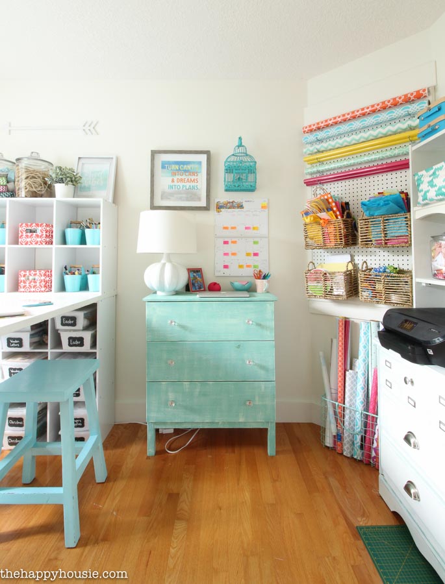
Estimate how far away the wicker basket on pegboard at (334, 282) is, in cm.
224.4
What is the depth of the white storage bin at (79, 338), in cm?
218.6
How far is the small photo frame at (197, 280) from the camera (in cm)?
247.5
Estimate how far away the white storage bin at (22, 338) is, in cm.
216.4
